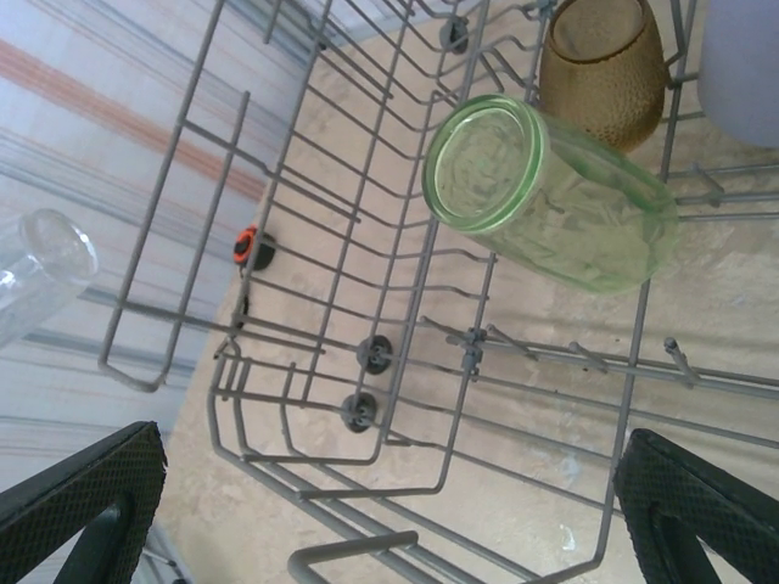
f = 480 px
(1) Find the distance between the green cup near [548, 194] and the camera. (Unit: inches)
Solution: 7.7 inches
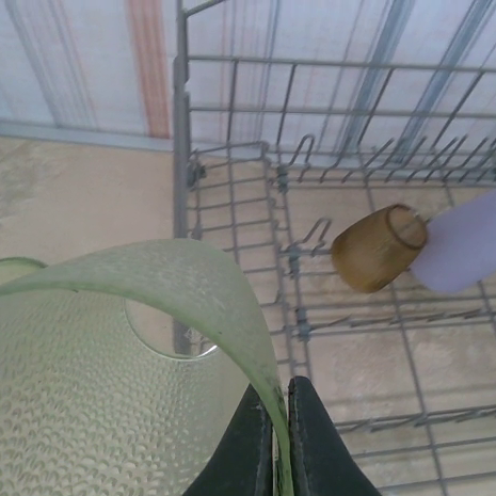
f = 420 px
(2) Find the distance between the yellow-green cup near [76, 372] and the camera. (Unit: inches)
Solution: 5.2 inches
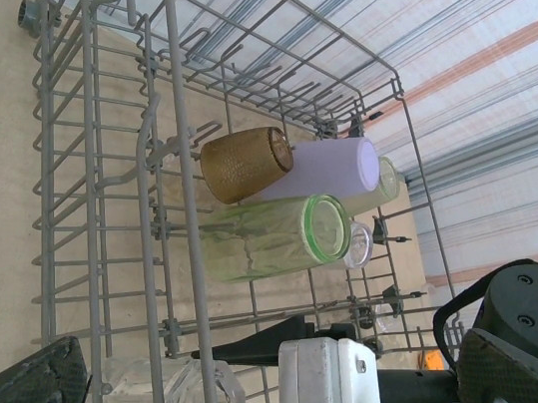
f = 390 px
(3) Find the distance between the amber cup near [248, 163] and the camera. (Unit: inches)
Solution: 15.4 inches
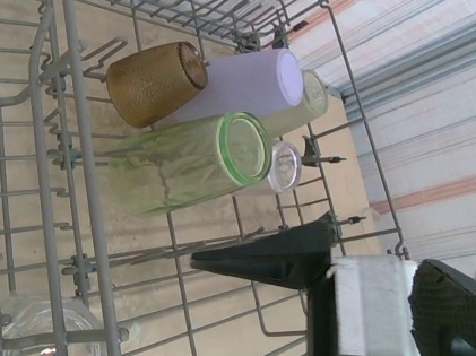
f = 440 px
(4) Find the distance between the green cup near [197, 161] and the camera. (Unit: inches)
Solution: 13.7 inches
